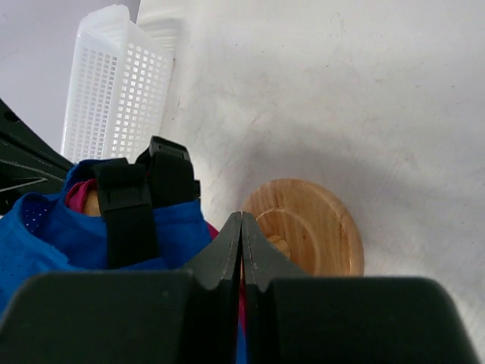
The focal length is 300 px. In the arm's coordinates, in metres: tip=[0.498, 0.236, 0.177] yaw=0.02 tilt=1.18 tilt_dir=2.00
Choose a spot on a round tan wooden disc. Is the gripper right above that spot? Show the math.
Round tan wooden disc: at (300, 216)
Where the gripper would land: (369, 221)
Gap right in the picture ≈ -0.056 m
Gap up in the picture ≈ 0.006 m
Picture right, in the arm's axes = (cos(yaw), sin(yaw)) = (cos(0.02), sin(0.02)) = (1.000, 0.020)
Picture up, in the arm's axes = (-sin(yaw), cos(yaw)) = (-0.020, 1.000)
Move = gap right · picture right + gap up · picture up = -0.056 · (1.000, 0.020) + 0.006 · (-0.020, 1.000) = (-0.056, 0.005) m
New position = tip + move = (0.498, 0.236) + (-0.056, 0.005) = (0.442, 0.241) m
Length of the move = √((-0.056)² + 0.005²) = 0.056 m
Lined up (within 0.02 m)? 0.056 ≥ 0.02, so no
